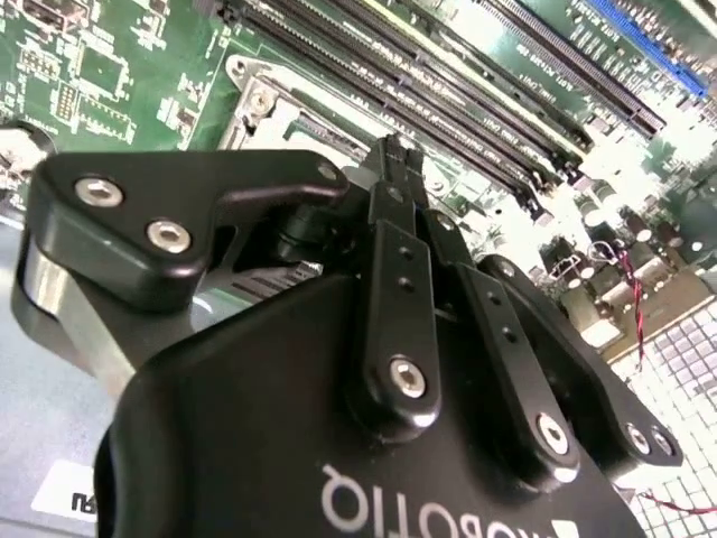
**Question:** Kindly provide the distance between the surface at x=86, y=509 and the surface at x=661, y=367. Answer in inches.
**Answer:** 9.3in.

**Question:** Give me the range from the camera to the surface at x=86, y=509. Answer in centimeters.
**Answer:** 15.3cm.

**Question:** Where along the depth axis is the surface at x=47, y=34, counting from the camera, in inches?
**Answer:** 6.3in.

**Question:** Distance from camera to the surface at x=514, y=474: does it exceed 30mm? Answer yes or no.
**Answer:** Yes.

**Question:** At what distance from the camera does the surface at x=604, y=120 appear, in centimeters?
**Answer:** 17.4cm.

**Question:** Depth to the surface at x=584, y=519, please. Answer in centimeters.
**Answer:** 7.4cm.

